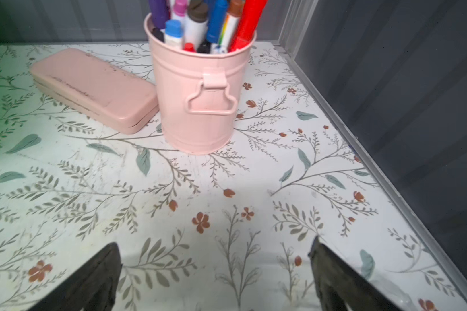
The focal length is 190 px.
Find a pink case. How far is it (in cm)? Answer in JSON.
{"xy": [94, 91], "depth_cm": 22.8}
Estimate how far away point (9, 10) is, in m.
0.324
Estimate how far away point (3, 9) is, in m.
0.322
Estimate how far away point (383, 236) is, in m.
0.196
